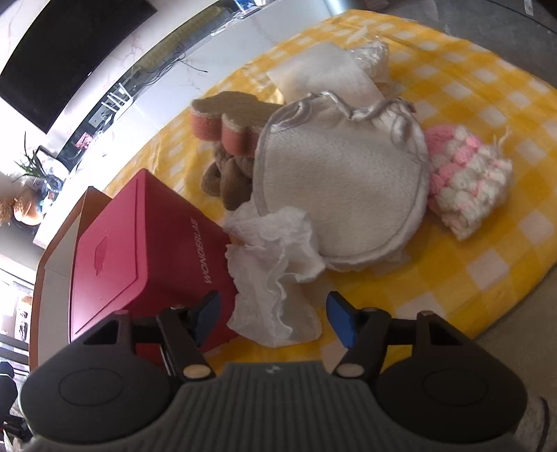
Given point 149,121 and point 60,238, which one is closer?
point 60,238

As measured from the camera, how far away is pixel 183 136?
1.362 ft

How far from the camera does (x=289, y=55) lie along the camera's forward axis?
38.9cm

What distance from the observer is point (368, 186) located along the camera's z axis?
172 mm

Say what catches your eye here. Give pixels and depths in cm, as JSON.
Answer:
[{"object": "pink sponge", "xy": [229, 121], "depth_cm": 21.1}, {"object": "red box", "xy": [146, 250], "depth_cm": 14.2}]

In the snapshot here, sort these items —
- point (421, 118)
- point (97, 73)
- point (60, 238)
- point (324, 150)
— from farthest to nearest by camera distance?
point (97, 73), point (60, 238), point (421, 118), point (324, 150)

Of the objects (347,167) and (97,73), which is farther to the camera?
(97,73)

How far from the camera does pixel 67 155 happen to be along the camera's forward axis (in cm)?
159.7

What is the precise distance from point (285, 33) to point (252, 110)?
159.1 cm

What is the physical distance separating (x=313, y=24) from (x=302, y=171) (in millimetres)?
1735

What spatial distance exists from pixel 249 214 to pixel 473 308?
188 millimetres

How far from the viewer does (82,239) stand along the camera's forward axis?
20.4 centimetres

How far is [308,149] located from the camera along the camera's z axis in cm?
18.9

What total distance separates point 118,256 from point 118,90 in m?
1.887

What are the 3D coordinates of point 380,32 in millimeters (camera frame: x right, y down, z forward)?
(176, -337, 308)

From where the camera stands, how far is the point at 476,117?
18.3 cm

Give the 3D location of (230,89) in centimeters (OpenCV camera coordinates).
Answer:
(-8.2, -27.0, 42.4)

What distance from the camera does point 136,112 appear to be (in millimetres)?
1403
